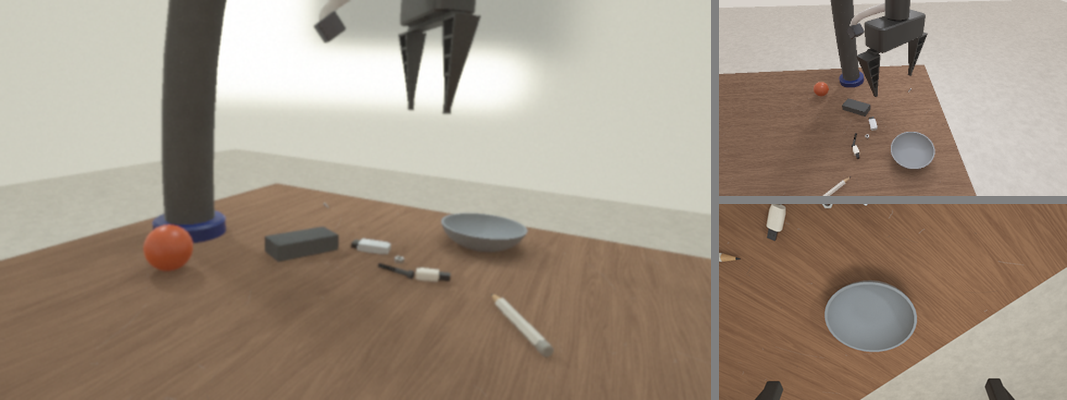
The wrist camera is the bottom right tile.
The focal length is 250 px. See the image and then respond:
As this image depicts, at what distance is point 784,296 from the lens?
302 mm

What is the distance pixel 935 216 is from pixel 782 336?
256 mm

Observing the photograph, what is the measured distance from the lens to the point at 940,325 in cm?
32.9

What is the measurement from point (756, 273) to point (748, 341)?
120mm

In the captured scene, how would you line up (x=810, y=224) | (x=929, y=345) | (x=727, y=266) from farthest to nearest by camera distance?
(x=929, y=345)
(x=727, y=266)
(x=810, y=224)

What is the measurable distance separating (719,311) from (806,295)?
118 millimetres

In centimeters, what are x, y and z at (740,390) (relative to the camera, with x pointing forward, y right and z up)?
(42.2, -25.9, -15.0)

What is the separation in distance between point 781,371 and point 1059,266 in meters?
0.404

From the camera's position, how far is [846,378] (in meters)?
0.400

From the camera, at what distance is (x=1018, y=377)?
178.3cm

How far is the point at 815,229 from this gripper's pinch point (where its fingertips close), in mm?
184

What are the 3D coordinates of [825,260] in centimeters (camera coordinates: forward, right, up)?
(27.3, -7.4, 4.6)

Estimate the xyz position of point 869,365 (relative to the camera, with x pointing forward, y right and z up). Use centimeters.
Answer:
(38.0, -3.6, -9.7)

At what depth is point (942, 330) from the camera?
1.098 feet

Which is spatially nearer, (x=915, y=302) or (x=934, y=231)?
(x=934, y=231)

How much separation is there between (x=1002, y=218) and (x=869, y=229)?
0.430 ft

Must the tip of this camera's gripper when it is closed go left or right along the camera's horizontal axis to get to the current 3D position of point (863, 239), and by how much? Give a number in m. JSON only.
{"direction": "left", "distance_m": 0.026}

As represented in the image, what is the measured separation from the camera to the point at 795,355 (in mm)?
368

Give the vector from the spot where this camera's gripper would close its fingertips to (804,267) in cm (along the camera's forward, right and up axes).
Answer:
(14.9, -9.5, 8.1)

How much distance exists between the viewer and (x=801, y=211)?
0.241 metres

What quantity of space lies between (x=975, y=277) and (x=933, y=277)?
49 millimetres

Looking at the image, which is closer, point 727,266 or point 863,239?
point 863,239

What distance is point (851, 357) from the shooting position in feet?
1.213

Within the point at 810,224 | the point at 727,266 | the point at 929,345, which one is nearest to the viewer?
the point at 810,224

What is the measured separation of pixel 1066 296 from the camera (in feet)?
4.430

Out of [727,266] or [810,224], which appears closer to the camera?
[810,224]
